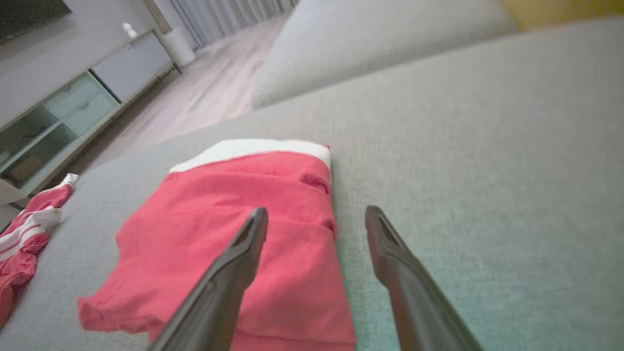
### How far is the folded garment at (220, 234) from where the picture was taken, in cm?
14.3 cm.

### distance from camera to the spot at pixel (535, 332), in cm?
10.6 cm.

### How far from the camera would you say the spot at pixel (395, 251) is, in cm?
8.3 cm.

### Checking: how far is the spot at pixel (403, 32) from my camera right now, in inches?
17.5 in.

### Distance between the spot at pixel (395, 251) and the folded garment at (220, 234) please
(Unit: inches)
4.1 in.

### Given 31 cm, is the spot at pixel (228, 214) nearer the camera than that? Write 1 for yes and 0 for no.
1

